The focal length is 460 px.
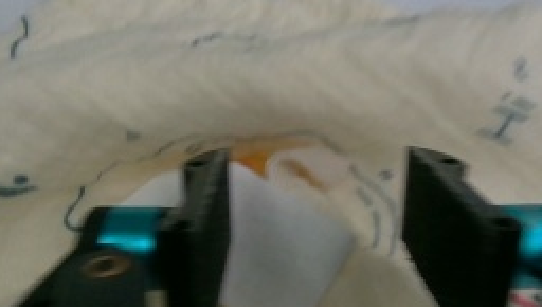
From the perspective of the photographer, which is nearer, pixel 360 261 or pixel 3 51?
pixel 360 261

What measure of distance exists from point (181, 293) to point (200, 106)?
0.061 metres

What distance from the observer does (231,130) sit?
0.123 m

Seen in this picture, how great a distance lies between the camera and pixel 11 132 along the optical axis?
0.356 feet

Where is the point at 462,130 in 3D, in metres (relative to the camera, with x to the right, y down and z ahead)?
(0.045, -0.005, 0.107)

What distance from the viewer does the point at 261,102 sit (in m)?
0.116

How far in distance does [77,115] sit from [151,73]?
0.023 meters

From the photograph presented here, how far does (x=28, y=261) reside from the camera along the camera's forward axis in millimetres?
104

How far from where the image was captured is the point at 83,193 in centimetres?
11.9

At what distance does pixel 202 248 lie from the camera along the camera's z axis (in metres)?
0.074

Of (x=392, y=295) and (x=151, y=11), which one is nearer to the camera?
(x=392, y=295)

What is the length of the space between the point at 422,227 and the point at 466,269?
0.017m

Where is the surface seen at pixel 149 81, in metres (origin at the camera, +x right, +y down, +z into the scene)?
(-0.032, -0.019, 0.123)

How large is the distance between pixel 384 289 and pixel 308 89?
1.92 inches

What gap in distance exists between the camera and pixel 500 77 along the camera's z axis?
10.0 cm

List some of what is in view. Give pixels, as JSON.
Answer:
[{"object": "cloth", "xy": [246, 51]}]

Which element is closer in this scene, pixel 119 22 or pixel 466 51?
pixel 466 51

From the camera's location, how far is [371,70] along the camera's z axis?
0.109 metres
